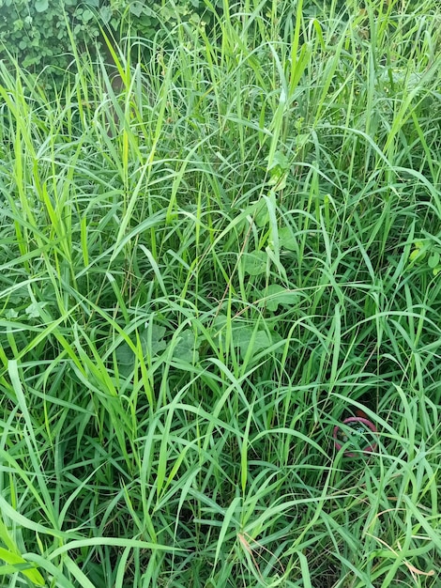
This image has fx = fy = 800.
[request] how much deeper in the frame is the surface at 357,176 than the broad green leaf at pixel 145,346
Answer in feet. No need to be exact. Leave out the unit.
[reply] 1
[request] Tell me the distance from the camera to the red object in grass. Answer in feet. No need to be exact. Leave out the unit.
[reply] 7
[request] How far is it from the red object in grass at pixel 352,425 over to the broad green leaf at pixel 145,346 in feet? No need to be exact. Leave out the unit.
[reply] 2
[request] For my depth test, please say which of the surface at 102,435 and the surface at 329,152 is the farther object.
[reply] surface at 329,152
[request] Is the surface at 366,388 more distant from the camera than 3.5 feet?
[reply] Yes
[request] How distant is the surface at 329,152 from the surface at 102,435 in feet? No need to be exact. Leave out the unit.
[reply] 4
